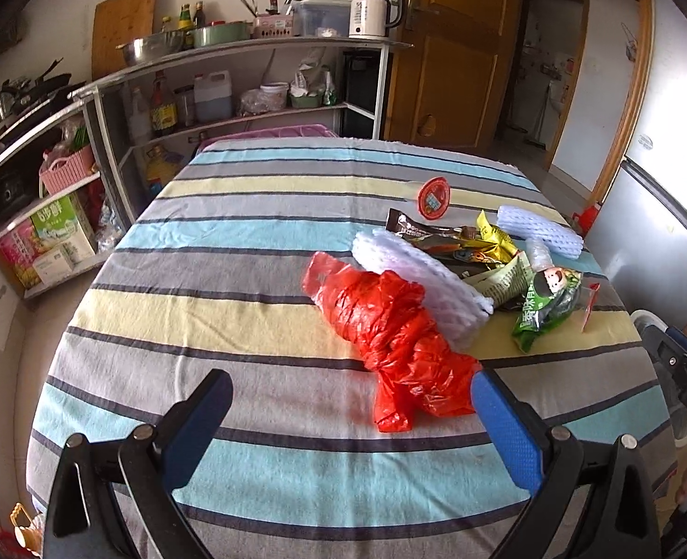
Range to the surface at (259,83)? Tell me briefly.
Depth: 41.1 inches.
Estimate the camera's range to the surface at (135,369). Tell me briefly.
5.9 inches, roughly.
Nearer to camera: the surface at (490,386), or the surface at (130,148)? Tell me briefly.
It looks like the surface at (490,386) is nearer.
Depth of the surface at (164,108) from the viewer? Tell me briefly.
The depth is 31.7 inches.
